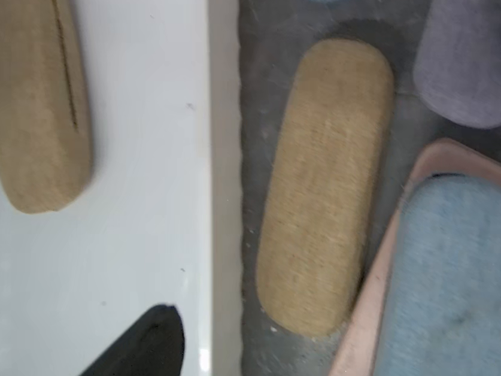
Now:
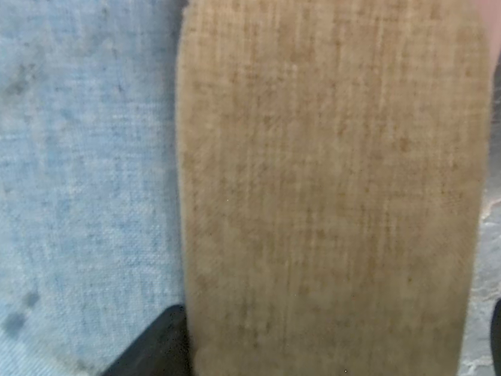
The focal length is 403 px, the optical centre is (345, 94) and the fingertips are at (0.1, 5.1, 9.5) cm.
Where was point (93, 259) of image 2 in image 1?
out of view
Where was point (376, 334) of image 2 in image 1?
out of view
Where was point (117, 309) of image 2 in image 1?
out of view
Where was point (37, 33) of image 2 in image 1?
[475, 299]
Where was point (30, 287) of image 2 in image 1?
out of view
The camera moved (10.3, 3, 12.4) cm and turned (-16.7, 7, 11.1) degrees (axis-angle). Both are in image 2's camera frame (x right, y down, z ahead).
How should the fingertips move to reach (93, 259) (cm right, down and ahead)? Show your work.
Match in image 1: out of view, so can't triangulate
Depth ≈ 8.9 cm
Right of the camera ≈ -5.6 cm
Down from the camera ≈ 3.4 cm
Offset = (right, down, depth) - fingertips = (-5.6, 3.4, 8.9) - (0.1, 5.1, 9.5) = (-5.7, -1.7, -0.6) cm
Is that point where the fingertips would close? no
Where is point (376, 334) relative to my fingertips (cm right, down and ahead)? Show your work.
Match in image 1: out of view, so can't triangulate
Depth ≈ 8.0 cm
Right of the camera ≈ 0.6 cm
Down from the camera ≈ 4.5 cm
Offset = (right, down, depth) - fingertips = (0.6, 4.5, 8.0) - (0.1, 5.1, 9.5) = (0.5, -0.6, -1.5) cm
Is that point where the fingertips would close? maybe
